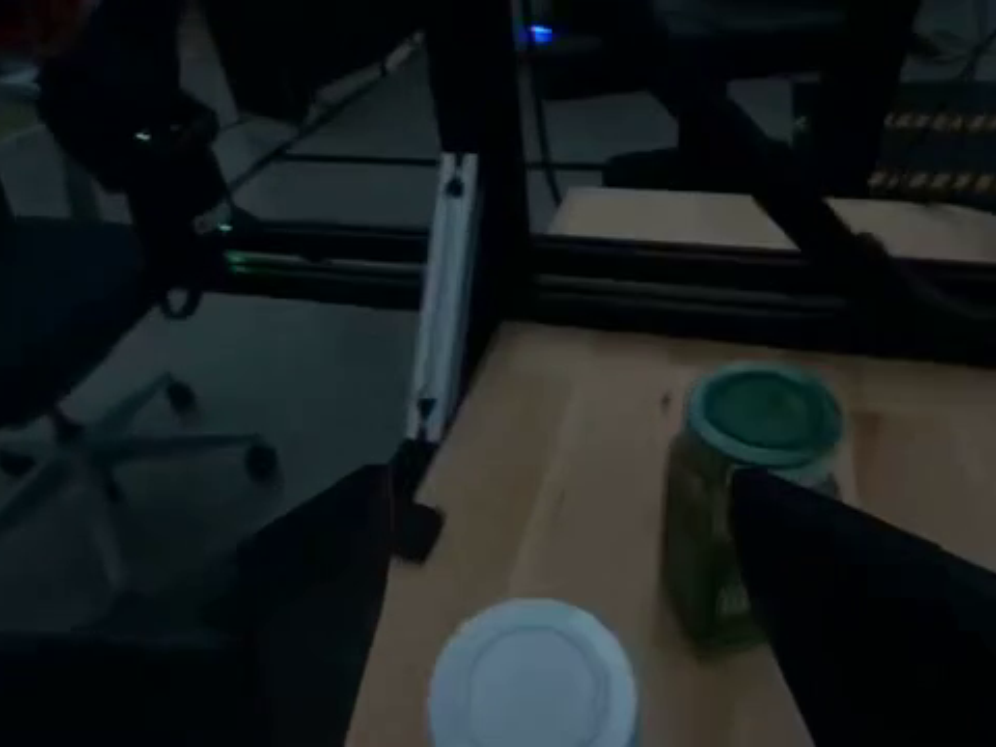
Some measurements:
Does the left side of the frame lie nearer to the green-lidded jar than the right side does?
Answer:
no
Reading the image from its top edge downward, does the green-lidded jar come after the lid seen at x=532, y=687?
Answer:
no
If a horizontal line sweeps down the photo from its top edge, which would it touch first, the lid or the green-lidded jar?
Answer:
the green-lidded jar
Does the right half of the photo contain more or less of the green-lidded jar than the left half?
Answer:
more
